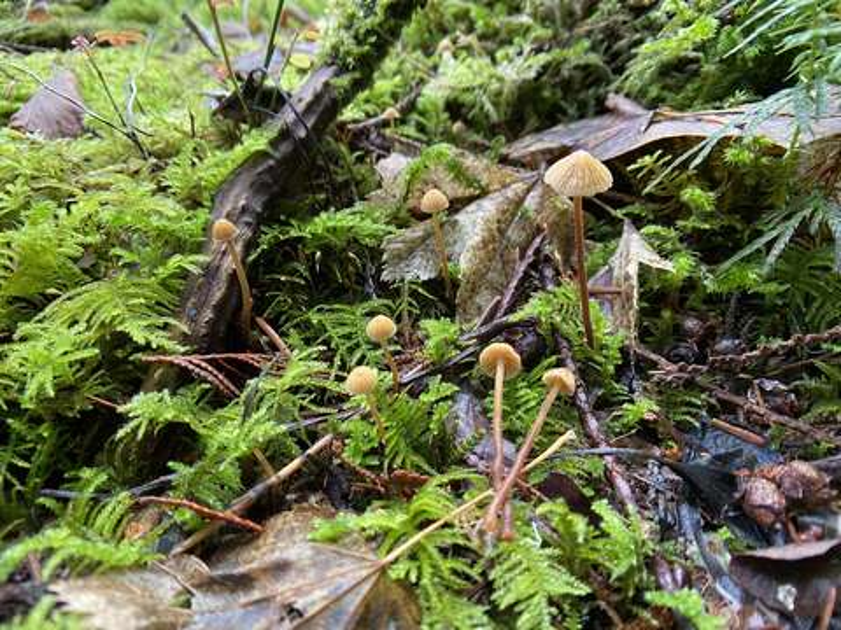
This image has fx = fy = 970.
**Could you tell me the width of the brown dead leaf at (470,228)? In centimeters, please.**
5.2 centimeters, roughly.

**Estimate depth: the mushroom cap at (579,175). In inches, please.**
Approximately 9.0 inches.

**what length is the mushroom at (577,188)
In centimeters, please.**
I'd guess 4.7 centimeters.

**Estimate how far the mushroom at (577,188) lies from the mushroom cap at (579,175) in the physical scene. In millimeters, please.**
Roughly 3 millimeters.

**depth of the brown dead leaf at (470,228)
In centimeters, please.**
27.1 centimeters, roughly.

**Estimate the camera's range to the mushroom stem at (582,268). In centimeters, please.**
Roughly 23.4 centimeters.

